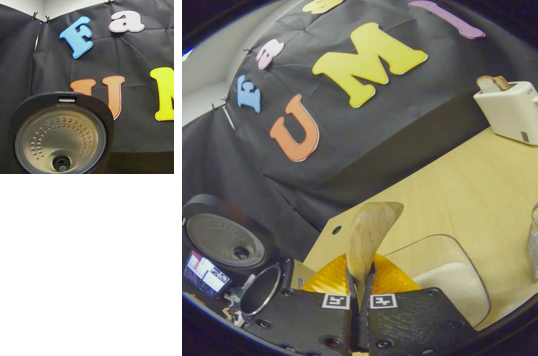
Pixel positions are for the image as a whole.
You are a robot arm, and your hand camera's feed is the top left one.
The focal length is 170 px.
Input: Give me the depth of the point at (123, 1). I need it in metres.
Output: Around 0.999 metres.
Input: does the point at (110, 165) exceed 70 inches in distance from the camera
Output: No.
